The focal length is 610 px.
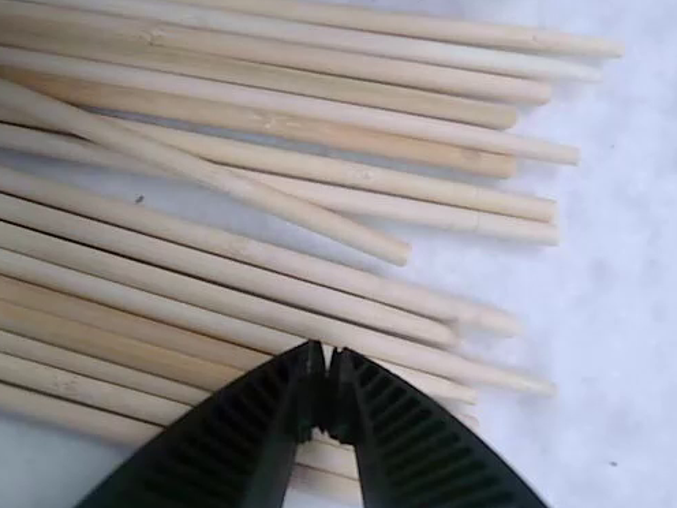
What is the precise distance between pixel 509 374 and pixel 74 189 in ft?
0.389

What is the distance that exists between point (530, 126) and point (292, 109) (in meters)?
0.065

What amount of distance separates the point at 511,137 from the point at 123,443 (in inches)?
4.90

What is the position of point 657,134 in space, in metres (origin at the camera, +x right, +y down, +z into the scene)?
(0.089, -0.033, 0.170)

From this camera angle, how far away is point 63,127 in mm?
154

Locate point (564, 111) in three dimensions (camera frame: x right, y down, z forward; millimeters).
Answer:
(62, -39, 169)

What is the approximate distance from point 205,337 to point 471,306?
0.068 metres

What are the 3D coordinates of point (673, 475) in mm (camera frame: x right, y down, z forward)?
(87, 58, 159)

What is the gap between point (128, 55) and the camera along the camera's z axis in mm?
162

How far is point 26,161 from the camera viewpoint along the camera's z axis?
16.1 centimetres

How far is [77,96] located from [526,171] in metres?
0.119

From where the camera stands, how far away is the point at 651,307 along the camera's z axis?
6.46 inches

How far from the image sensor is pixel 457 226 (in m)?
0.158

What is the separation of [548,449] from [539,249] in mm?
52

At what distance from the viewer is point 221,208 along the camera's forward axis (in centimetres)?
16.0

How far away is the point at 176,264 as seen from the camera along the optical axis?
0.155 metres

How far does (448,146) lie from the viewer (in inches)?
6.37

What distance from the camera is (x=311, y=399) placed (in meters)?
0.124
